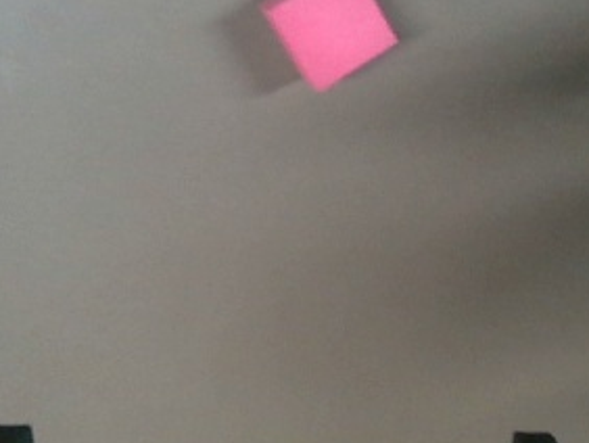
the spot at (487, 381) camera range: 65.8 cm.
the spot at (105, 1) depth: 52.3 cm.
range to the spot at (460, 262): 62.0 cm.
